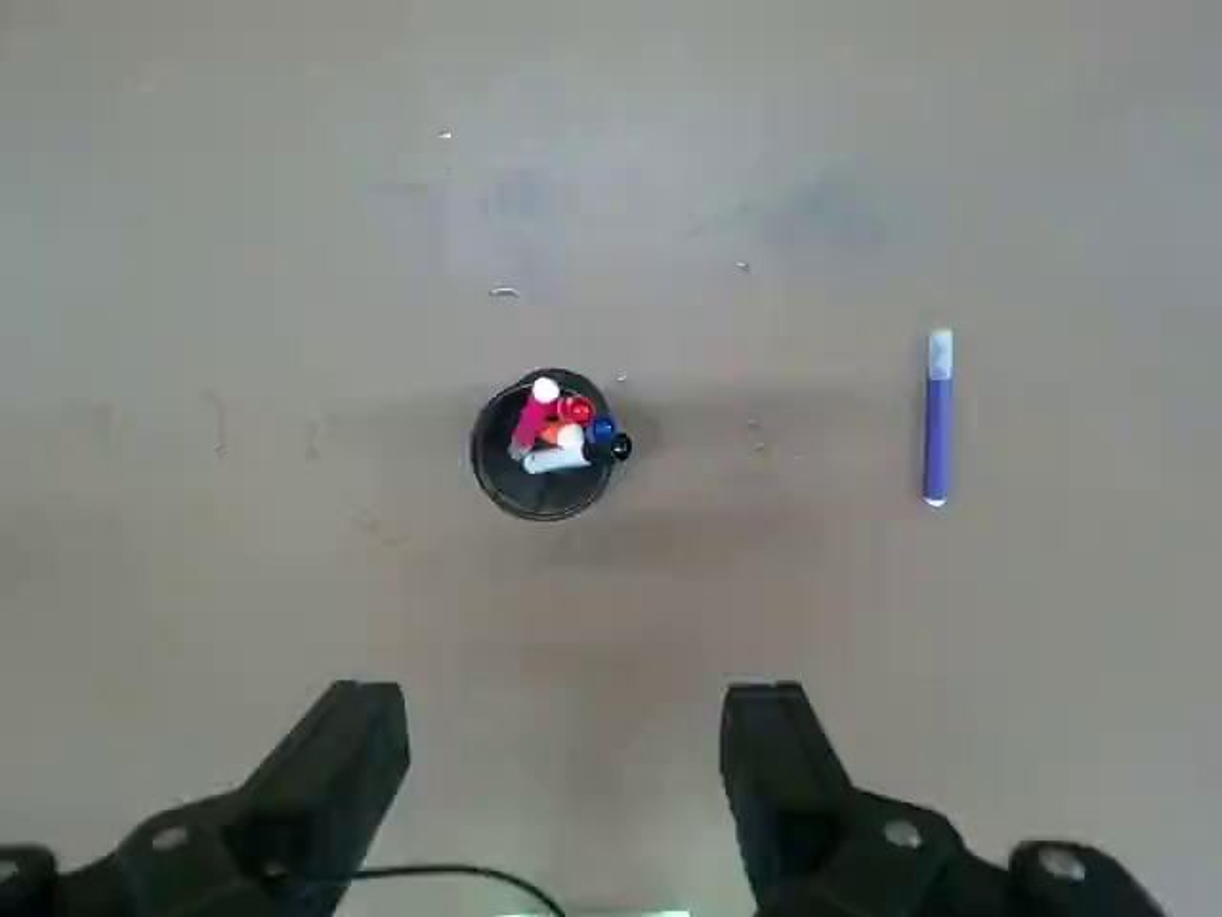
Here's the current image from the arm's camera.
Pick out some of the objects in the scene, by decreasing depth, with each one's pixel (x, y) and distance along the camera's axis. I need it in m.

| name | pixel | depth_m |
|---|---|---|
| blue marker | [938, 432] | 0.551 |
| pink marker | [545, 390] | 0.427 |
| red marker | [577, 409] | 0.419 |
| blue marker | [602, 430] | 0.417 |

